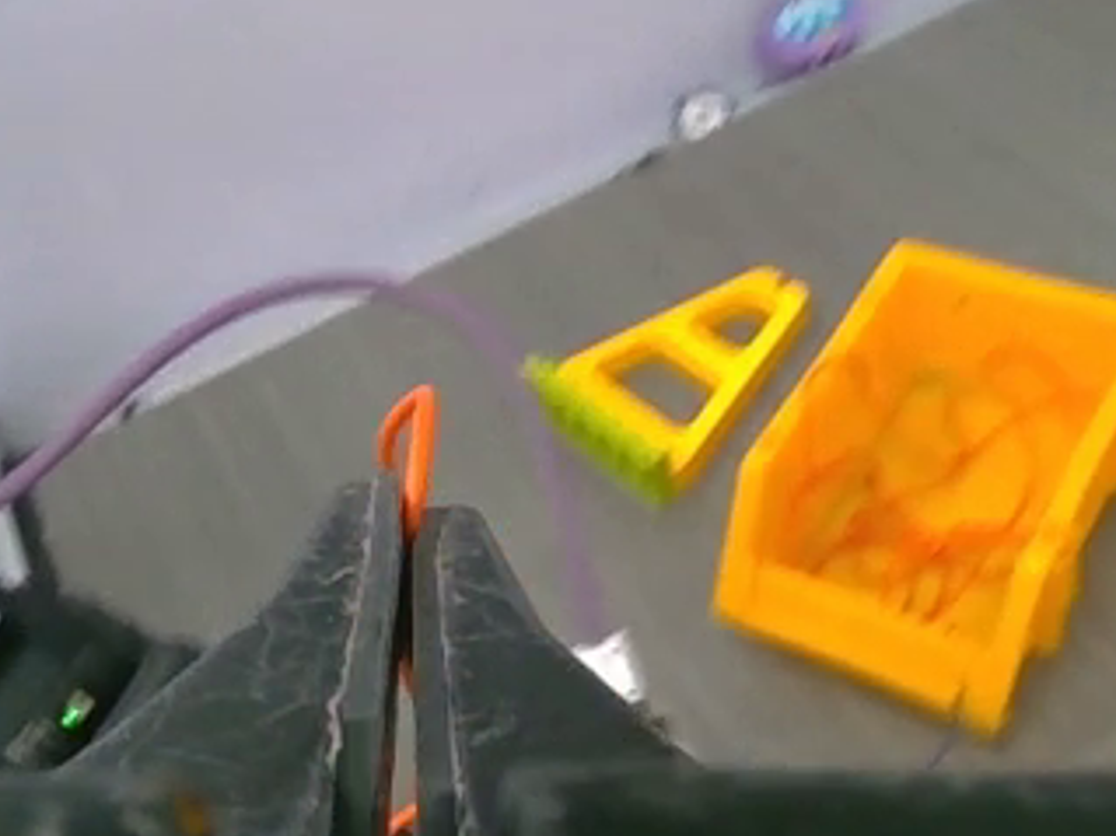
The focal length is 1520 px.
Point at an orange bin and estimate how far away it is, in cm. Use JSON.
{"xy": [956, 438], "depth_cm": 67.2}
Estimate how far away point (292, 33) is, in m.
0.819
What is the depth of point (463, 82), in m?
0.880
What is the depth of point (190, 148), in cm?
83.5
